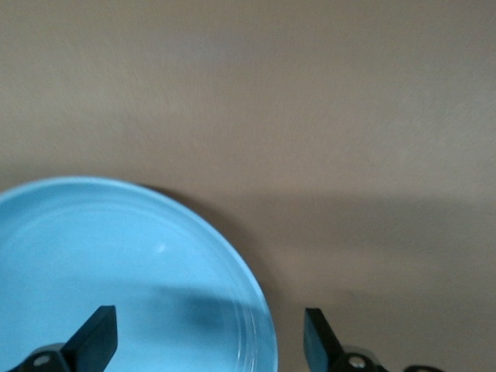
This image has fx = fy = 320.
* **the blue plate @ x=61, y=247 lateral offset from jaws:** 9.0 cm to the left
* **remaining stroke from the gripper tips to the blue plate:** 2.6 cm
